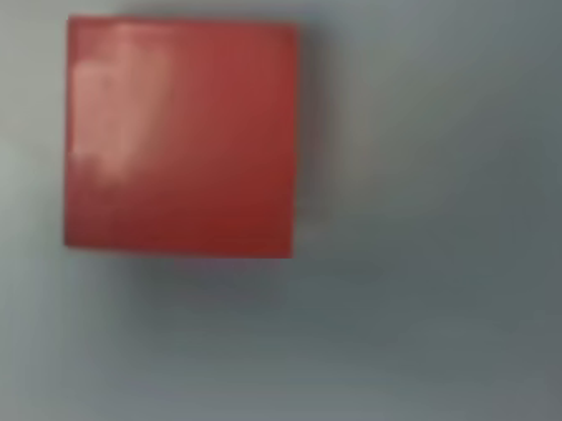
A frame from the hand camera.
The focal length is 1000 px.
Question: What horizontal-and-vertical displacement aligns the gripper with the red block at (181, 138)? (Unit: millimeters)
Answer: Left: 3 millimetres; up: 7 millimetres

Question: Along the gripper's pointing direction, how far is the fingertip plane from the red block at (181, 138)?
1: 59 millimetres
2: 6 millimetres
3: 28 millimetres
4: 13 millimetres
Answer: 1

